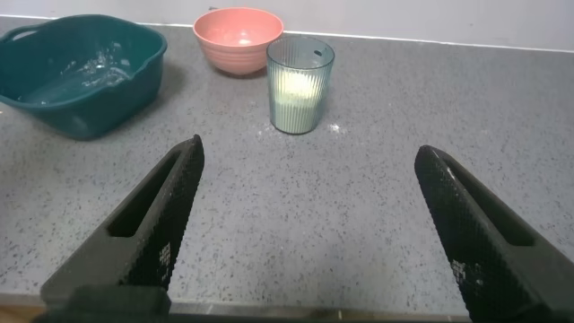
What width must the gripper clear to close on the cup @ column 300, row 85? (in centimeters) 7.6
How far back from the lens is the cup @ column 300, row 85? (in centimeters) 34.8
